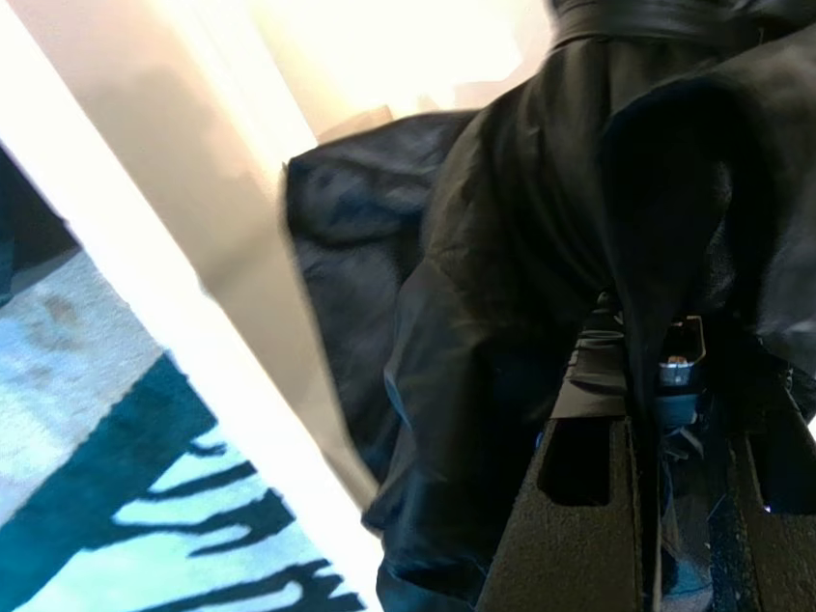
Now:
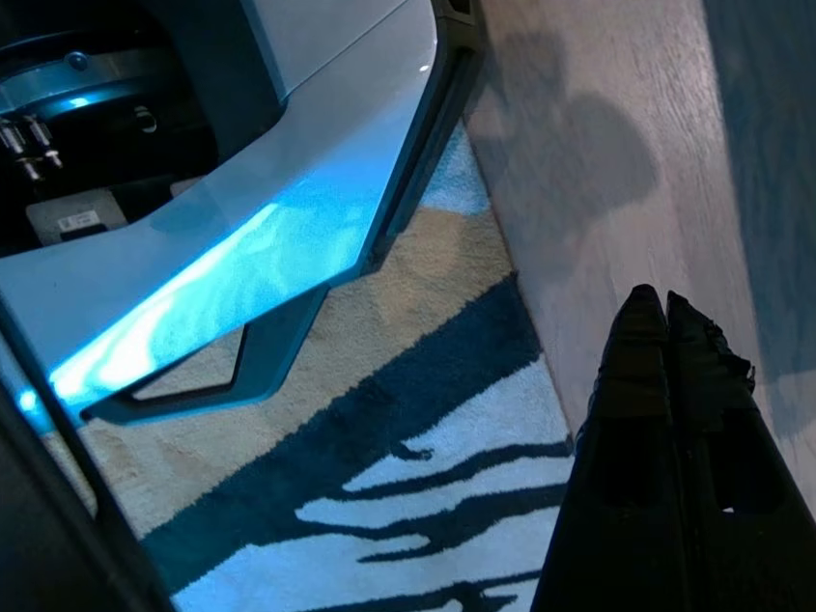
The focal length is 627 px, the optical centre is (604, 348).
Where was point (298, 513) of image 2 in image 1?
[117, 516]
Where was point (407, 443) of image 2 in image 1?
[197, 441]
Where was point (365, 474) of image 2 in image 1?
[167, 474]
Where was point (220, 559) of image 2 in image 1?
[57, 566]
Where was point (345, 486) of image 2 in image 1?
[152, 487]
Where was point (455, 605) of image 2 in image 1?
[294, 587]
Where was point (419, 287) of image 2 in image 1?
hidden
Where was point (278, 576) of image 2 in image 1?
[119, 577]
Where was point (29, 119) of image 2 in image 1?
out of view
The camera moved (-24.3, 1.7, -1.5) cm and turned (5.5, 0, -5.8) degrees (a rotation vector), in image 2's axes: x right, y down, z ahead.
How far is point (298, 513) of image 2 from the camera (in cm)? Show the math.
Same point in image 1: (117, 516)
Lens distortion: small
With the camera's turn undone = (117, 516) rotated by (-5.5, 0, 5.8) degrees = (86, 530)
Parallax in x = 86 - 298 = -212 px
Pixels from centre = 86 - 604 = -518 px
Depth = (focal length * move right - pixels from centre * move ahead) / parallax = (627 * (-24.3) - (-518) * (-1.5)) / (-212) = (-15236.1 - 777) / (-212) = -16013.1 / (-212) = 75.5 cm
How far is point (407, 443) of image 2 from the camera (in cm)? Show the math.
Same point in image 1: (197, 441)
Lens distortion: small
With the camera's turn undone = (197, 441) rotated by (-5.5, 0, 5.8) degrees = (180, 461)
Parallax in x = 180 - 407 = -227 px
Pixels from centre = 180 - 604 = -424 px
Depth = (focal length * move right - pixels from centre * move ahead) / parallax = (627 * (-24.3) - (-424) * (-1.5)) / (-227) = (-15236.1 - 636) / (-227) = -15872.1 / (-227) = 69.9 cm
